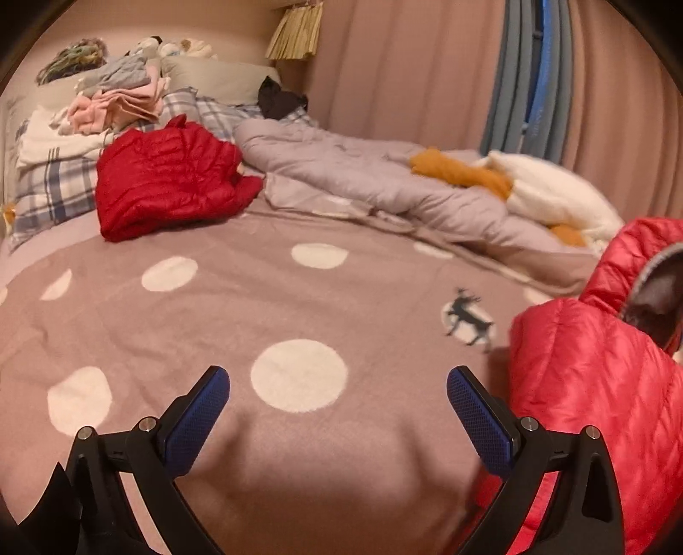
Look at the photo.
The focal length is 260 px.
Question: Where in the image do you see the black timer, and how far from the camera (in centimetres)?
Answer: I can't tell, because I don't see any black timer.

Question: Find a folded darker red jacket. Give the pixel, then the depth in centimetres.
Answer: (167,188), 31cm

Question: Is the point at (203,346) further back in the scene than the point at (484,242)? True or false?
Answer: false

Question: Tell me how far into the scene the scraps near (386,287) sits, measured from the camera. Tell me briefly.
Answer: I'd need a view that shows the scraps, and this one doesn't.

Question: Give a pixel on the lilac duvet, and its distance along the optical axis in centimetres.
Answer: (363,184), 52cm

